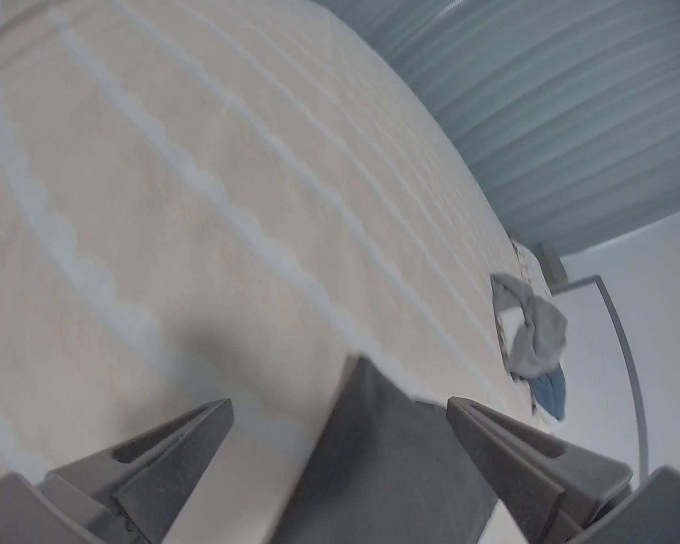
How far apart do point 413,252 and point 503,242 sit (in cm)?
85.2

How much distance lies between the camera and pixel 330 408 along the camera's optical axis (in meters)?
0.120

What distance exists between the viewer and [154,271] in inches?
3.45

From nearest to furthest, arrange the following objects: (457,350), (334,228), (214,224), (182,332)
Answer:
1. (182,332)
2. (214,224)
3. (334,228)
4. (457,350)

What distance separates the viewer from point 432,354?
208 mm

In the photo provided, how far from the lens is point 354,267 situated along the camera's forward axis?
0.573 feet

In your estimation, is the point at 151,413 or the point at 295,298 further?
the point at 295,298

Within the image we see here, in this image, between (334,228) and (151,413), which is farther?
(334,228)

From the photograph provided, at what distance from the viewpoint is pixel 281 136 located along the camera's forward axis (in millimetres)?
175

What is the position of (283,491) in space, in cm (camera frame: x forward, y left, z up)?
(8.4, 2.8, -10.6)

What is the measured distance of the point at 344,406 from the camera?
118mm

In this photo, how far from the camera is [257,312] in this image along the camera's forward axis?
0.114 meters

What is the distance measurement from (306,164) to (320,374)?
0.158 metres

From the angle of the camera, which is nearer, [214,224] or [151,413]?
[151,413]

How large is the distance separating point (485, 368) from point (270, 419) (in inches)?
12.64

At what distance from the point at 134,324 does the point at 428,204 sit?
361 millimetres

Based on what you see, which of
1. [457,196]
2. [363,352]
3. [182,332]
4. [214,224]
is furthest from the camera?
[457,196]

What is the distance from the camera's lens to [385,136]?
1.095ft

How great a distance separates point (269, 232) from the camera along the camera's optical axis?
0.446ft

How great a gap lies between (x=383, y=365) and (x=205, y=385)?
0.117m

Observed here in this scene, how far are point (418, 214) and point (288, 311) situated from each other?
0.770 feet

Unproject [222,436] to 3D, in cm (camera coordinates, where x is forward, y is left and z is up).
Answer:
(7.3, 4.6, -6.4)

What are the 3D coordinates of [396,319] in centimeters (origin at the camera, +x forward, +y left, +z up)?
(18.7, -4.6, -3.8)
